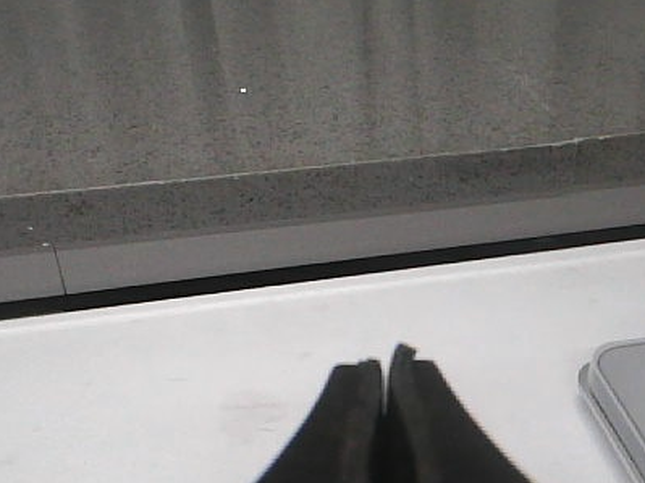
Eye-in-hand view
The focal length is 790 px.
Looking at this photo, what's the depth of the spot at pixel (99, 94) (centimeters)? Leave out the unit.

67.0

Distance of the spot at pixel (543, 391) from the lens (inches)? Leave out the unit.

18.9

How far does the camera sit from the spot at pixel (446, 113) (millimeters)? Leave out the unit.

615

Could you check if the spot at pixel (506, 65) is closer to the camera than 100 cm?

Yes

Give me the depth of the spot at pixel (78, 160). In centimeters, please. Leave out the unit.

56.5

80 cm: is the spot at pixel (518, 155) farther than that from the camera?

No

